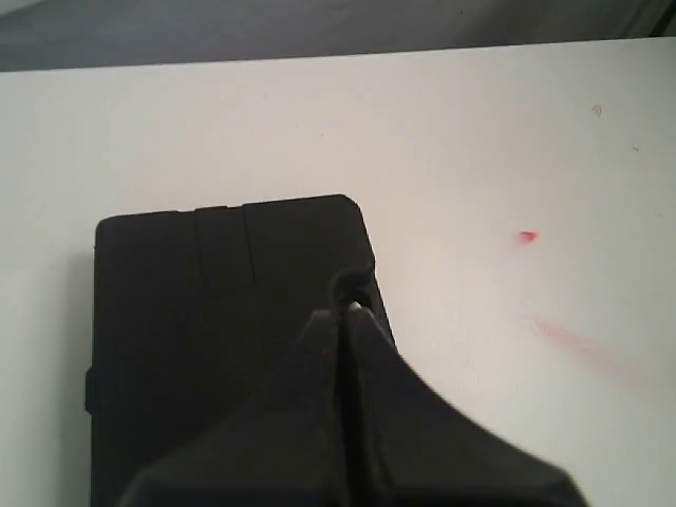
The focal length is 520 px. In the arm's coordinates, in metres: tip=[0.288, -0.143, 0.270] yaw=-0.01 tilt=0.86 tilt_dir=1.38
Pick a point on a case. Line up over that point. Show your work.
Case: pixel (191, 318)
Where the gripper would land: (252, 462)
Gap right in the picture ≈ -0.053 m
Gap up in the picture ≈ 0.088 m
Picture right, in the arm's axes = (cos(yaw), sin(yaw)) = (cos(-0.01), sin(-0.01)) = (1.000, -0.010)
Picture up, in the arm's axes = (-sin(yaw), cos(yaw)) = (0.010, 1.000)
Move = gap right × picture right + gap up × picture up = -0.053 × (1.000, -0.010) + 0.088 × (0.010, 1.000) = (-0.052, 0.089) m
Target = tip + move = (0.288, -0.143) + (-0.052, 0.089) = (0.236, -0.054) m
Length of the move = √((-0.052)² + 0.089²) = 0.103 m
Lined up before moving (within 0.02 m)? 0.103 ≥ 0.02, so no
